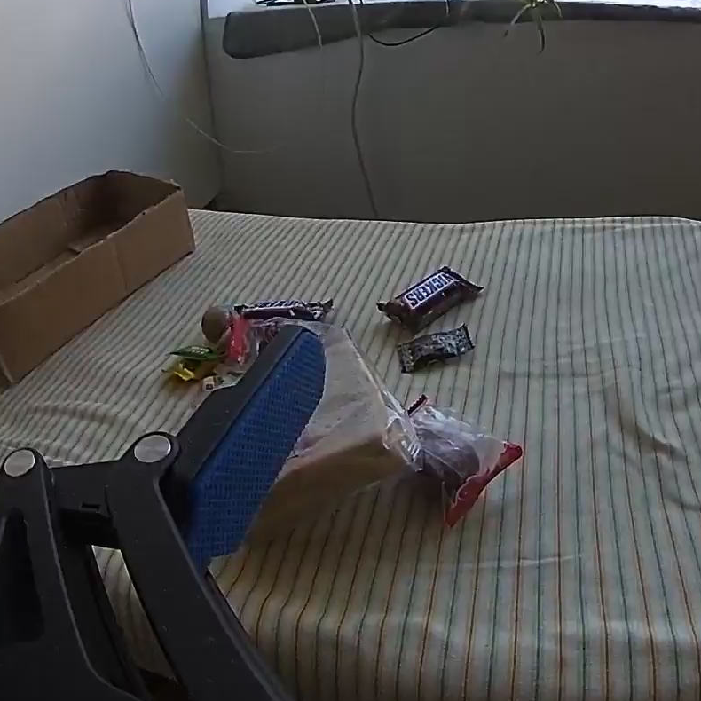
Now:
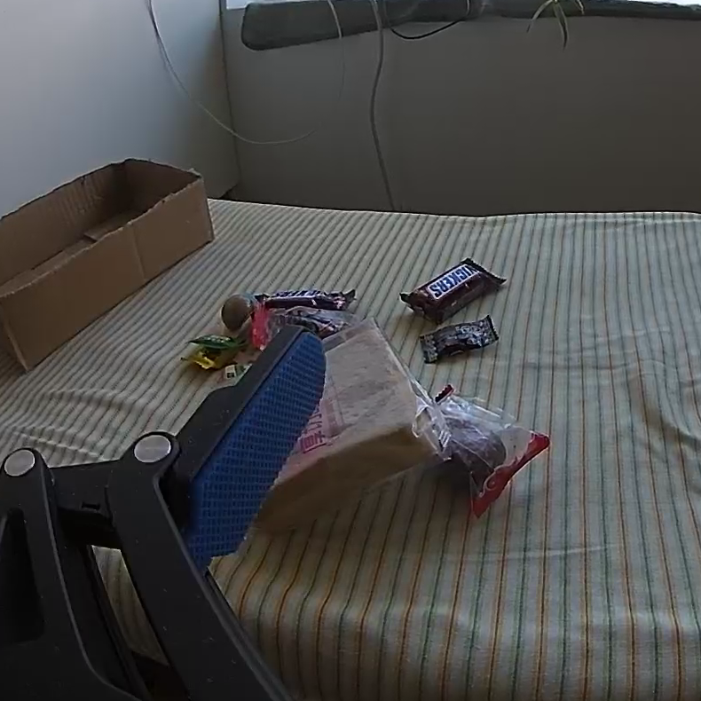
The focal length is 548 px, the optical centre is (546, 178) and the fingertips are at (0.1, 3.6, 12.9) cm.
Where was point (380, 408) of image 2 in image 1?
[352, 419]
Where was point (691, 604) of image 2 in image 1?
[666, 614]
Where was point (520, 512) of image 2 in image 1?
[494, 522]
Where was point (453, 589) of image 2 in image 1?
[428, 599]
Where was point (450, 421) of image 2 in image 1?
[422, 432]
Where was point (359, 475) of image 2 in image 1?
[334, 485]
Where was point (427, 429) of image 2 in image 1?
[397, 441]
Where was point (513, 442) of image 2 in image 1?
[485, 452]
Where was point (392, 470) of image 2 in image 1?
[367, 480]
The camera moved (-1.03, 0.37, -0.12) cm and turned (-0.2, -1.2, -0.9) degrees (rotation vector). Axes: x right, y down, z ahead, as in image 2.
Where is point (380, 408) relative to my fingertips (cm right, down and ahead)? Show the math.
Same point in image 1: (352, 419)
Lens distortion: too large to triangulate
Estimated depth ≈ 22.4 cm
Right of the camera ≈ -7.5 cm
Down from the camera ≈ 10.4 cm
Offset = (right, down, depth) - fingertips = (-7.5, 10.4, 22.4) - (0.1, 3.6, 12.9) = (-7.6, 6.8, 9.5) cm
Would the fingertips close on that exact spot? no
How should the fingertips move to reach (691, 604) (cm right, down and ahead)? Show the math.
Same point in image 1: (666, 614)
Lens distortion: too large to triangulate
Estimated depth ≈ 18.0 cm
Right of the camera ≈ 6.4 cm
Down from the camera ≈ 18.8 cm
Offset = (right, down, depth) - fingertips = (6.4, 18.8, 18.0) - (0.1, 3.6, 12.9) = (6.3, 15.2, 5.1) cm
Would the fingertips close on that exact spot? no
